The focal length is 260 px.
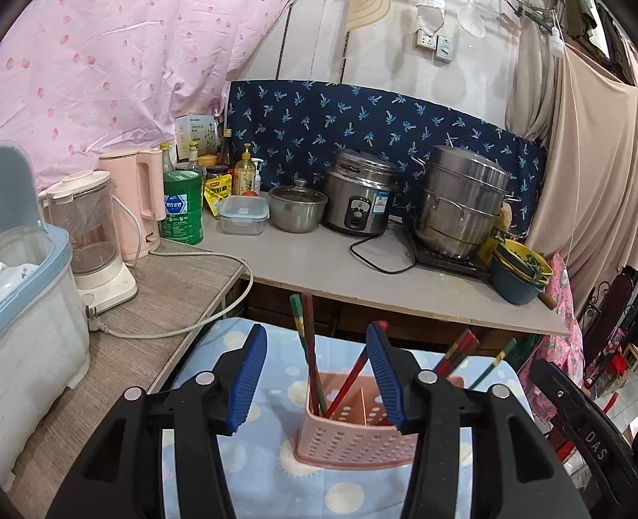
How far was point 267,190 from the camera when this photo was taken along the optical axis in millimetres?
1140

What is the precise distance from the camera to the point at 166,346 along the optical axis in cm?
31.8

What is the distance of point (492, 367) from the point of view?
9.26 inches

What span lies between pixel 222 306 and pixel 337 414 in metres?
0.288

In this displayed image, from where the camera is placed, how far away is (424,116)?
0.837 meters

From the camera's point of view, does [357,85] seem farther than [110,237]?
Yes

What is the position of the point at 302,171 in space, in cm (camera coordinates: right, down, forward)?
(-6.9, -37.8, 106.2)

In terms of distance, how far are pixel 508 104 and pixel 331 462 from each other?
1.442 m

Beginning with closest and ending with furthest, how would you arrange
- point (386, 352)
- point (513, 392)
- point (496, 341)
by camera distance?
point (386, 352)
point (513, 392)
point (496, 341)

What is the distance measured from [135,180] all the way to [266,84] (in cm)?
73.6

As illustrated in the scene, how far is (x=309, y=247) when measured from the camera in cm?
72.4

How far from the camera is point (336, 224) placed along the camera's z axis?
82.5 centimetres

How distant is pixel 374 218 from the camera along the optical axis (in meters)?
0.803

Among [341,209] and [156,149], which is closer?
[156,149]

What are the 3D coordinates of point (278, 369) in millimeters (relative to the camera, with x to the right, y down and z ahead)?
(-68, 185, 400)

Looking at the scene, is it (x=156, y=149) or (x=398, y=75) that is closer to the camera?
(x=156, y=149)

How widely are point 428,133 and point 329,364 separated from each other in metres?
0.912

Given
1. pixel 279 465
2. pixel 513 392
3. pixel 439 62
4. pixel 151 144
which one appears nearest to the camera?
pixel 279 465

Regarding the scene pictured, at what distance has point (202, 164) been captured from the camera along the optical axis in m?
0.831

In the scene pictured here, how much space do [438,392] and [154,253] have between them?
0.614m

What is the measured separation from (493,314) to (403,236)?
45.5 centimetres

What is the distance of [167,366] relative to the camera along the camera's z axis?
29.0 cm

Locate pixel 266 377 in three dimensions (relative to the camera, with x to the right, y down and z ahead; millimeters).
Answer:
(-84, 191, 381)
